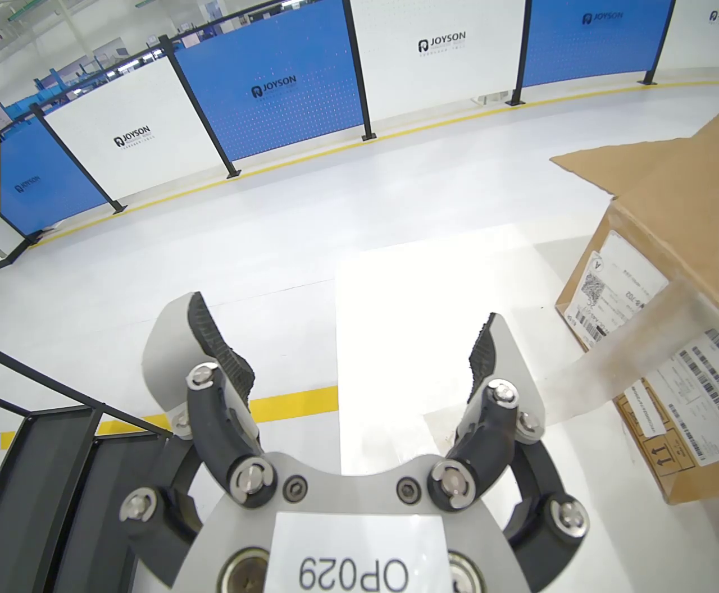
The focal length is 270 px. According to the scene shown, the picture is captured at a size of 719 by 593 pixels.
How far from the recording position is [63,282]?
2027mm

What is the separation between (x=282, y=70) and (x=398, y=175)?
1.32 meters

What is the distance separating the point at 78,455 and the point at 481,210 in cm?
197.8

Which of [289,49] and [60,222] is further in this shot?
[60,222]

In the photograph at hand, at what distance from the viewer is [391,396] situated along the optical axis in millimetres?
354

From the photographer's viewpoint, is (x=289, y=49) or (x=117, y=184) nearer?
(x=289, y=49)

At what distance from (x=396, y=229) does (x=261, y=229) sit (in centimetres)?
95.1

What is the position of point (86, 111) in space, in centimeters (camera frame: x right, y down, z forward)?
(-225.2, -163.8, 206.9)

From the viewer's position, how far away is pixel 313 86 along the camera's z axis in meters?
2.19

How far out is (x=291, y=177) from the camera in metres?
2.32

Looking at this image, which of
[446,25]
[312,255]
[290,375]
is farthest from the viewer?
[446,25]

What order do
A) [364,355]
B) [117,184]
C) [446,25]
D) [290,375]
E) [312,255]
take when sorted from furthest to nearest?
[117,184] > [446,25] > [312,255] > [290,375] > [364,355]

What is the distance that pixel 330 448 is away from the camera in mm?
947

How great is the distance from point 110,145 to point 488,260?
335.2 centimetres

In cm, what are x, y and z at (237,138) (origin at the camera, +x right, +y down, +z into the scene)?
(-103.9, -152.6, 244.3)

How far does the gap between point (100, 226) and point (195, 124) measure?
1.44 m

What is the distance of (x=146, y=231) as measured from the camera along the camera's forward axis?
224.7 centimetres

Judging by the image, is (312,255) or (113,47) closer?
(312,255)

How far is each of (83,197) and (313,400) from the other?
132.50 inches

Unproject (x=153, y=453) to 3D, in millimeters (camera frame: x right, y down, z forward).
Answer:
(-737, 572, 968)

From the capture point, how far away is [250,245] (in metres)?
1.78

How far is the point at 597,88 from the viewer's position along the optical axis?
2267 millimetres

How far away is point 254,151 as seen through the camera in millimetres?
2537
